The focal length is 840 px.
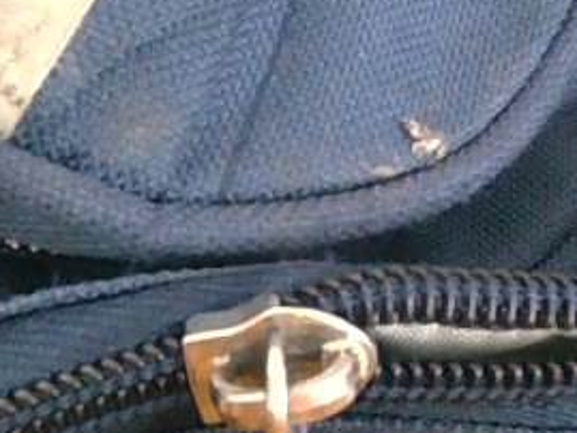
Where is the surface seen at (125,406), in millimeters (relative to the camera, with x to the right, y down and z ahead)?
(-16, 18, 81)

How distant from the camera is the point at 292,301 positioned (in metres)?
0.076

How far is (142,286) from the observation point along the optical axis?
0.081 metres

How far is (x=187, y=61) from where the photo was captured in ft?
0.274

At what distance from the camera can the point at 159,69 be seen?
82 millimetres

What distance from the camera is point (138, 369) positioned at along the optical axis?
78mm

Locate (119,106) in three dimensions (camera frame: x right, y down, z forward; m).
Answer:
(-0.016, -0.011, 0.081)

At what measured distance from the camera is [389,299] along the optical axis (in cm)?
7.8

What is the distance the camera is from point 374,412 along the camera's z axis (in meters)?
0.087

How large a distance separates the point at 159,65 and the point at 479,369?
4.3 cm

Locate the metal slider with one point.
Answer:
(275, 356)

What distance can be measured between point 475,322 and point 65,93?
0.045 m

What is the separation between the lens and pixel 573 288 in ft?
0.266

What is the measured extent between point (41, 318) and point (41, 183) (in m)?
0.013
